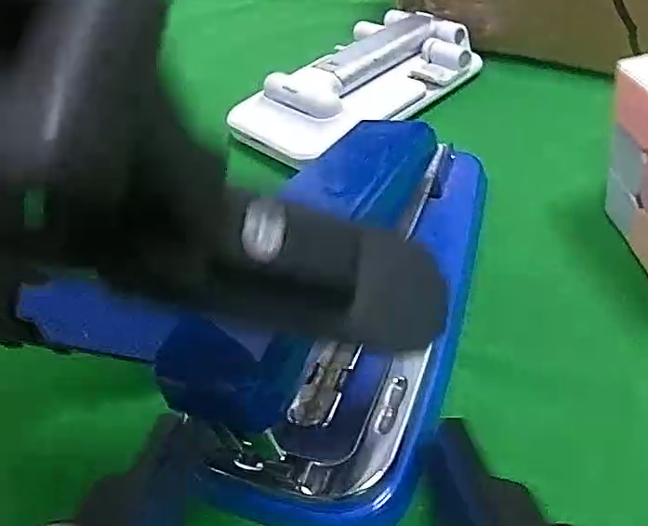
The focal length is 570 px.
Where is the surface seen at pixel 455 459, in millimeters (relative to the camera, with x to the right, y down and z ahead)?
(27, 39, 108)

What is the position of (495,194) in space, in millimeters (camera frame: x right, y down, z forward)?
(67, -27, 217)

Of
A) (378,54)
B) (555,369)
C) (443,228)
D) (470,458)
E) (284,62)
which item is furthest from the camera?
(284,62)

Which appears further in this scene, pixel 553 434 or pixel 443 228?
pixel 443 228

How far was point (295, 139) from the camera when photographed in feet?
0.83

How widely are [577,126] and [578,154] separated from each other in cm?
2.0

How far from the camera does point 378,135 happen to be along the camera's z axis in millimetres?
192

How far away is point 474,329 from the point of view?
0.18m

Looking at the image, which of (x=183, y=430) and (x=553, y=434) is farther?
(x=553, y=434)

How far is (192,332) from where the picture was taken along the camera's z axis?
12.1 centimetres

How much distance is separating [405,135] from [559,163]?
76 millimetres

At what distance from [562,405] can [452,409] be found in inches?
1.29

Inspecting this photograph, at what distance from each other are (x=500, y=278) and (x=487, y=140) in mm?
79

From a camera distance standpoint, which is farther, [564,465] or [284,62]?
[284,62]

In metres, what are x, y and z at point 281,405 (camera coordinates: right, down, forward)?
(-0.009, 0.031, 0.120)

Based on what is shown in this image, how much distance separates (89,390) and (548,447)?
15.3 centimetres

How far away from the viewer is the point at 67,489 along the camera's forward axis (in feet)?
0.54

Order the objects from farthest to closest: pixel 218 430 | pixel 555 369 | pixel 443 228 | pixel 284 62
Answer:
pixel 284 62 > pixel 443 228 > pixel 555 369 > pixel 218 430

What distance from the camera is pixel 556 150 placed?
226 millimetres

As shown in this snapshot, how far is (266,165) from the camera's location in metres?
0.26

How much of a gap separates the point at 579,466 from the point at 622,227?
0.297 feet

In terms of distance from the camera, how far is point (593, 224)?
0.635 ft

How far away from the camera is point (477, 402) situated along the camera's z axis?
0.16 meters
